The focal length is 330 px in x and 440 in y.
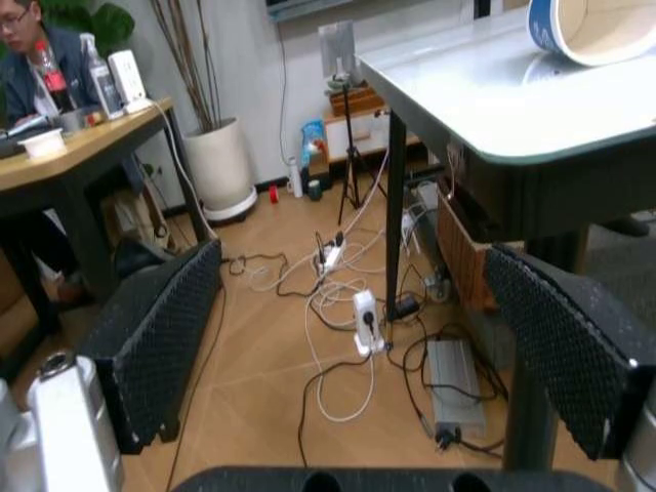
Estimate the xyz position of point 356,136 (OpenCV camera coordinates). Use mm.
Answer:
(185, -548, 2261)

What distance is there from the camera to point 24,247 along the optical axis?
1571 millimetres

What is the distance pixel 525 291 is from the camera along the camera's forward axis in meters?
0.09

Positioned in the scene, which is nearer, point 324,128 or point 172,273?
point 172,273

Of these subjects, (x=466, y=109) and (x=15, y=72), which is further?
(x=15, y=72)

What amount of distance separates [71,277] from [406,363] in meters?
1.65

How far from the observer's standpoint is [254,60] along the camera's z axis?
236.2 cm

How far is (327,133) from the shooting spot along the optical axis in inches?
88.92

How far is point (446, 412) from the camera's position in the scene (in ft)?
3.08

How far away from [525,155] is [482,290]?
36.52 inches

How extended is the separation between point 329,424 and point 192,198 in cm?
97.8

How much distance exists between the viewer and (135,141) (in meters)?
1.13

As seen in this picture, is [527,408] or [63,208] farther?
[63,208]

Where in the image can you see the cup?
(588, 28)

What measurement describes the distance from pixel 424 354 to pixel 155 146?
2.29 metres

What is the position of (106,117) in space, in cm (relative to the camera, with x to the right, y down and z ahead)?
(-82.5, -35.1, 121.4)

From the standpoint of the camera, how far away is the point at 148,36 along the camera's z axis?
2281 mm

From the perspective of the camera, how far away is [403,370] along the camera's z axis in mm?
1125
